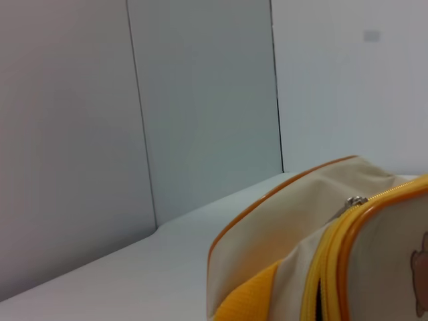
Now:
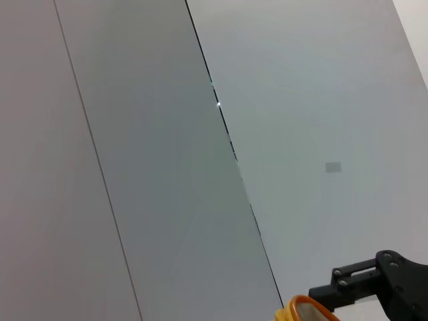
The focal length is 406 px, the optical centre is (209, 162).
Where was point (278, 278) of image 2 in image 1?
[284, 140]
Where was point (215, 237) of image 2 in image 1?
[230, 84]
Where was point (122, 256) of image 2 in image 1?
[134, 73]
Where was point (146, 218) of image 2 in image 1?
[163, 44]
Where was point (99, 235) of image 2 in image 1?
[113, 45]
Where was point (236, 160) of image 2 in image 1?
[270, 13]
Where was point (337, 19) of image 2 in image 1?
out of view
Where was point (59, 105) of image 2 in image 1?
out of view
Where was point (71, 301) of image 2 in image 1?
[78, 98]
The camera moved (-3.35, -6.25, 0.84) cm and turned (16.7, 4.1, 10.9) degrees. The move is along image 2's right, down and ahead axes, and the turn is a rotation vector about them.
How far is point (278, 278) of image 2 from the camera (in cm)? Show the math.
In image 1: (284, 140)
Lens distortion: small
Corrected for the turn = (284, 140) rotated by (-16.7, -4.1, -10.9) degrees = (261, 248)
Parallax in y = 248 − 278 = -30 px
Pixels from centre = 248 − 162 = 86 px
Depth = (focal length × move down − pixels from centre × move ahead) / parallax = (406 × (-6.25) − 86 × 0.84) / (-30) = (-2537.5 − 72.24) / (-30) = -2609.74 / (-30) = 87.0 cm
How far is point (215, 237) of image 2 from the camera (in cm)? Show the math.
In image 1: (230, 84)
Lens distortion: small
Corrected for the turn = (230, 84) rotated by (-16.7, -4.1, -10.9) degrees = (197, 203)
Parallax in y = 203 − 237 = -34 px
Pixels from centre = 203 − 162 = 41 px
Depth = (focal length × move down − pixels from centre × move ahead) / parallax = (406 × (-6.25) − 41 × 0.84) / (-34) = (-2537.5 − 34.44) / (-34) = -2571.94 / (-34) = 75.6 cm
